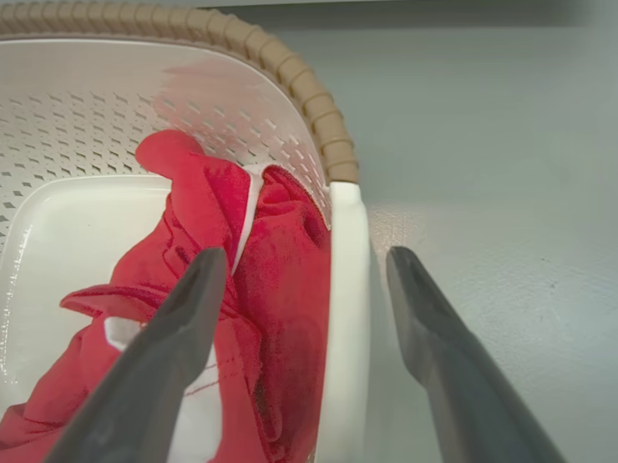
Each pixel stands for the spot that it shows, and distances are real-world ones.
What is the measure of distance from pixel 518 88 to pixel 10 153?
0.317 m

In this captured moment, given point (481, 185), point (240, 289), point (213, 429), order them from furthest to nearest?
point (481, 185) > point (240, 289) > point (213, 429)

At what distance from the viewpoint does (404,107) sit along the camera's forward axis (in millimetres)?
270

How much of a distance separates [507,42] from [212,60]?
204mm

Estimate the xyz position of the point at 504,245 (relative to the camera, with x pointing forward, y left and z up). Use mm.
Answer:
(239, -115, -8)

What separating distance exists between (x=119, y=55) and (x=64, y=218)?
16.4 centimetres

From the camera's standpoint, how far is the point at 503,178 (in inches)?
9.74

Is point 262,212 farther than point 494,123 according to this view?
No

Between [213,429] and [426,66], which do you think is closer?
[213,429]

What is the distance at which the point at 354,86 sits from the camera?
0.280m

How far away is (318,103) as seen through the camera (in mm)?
123

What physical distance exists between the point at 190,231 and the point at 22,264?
7.34 inches

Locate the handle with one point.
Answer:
[346, 267]

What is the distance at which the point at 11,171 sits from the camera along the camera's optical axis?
10.60 inches

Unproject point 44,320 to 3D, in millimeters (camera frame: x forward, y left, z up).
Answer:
(277, 179, -60)

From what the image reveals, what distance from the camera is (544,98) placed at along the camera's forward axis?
252mm

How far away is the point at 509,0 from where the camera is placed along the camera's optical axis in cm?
26.9

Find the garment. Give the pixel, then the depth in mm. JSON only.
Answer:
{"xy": [287, 284], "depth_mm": 169}

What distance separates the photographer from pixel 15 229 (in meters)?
0.289
